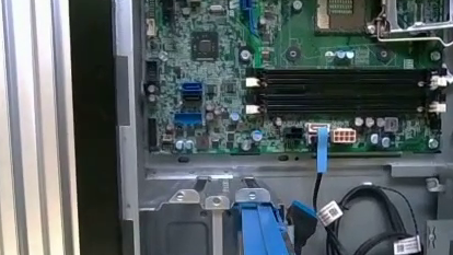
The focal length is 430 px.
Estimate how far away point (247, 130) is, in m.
0.355
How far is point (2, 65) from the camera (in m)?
0.357
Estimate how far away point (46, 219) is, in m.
0.370
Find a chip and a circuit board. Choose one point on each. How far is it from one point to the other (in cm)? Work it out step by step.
Chip: pixel (205, 42), depth ≈ 34.5 cm
Circuit board: pixel (285, 1), depth ≈ 34.5 cm
Difference in the image plane ≈ 7.2 cm
Depth difference = 34.5 - 34.5 = 0.0 cm
Straight-line distance = √(difference in the image plane² + depth difference²) = √(7.2² + 0.0²) = 7.2 cm
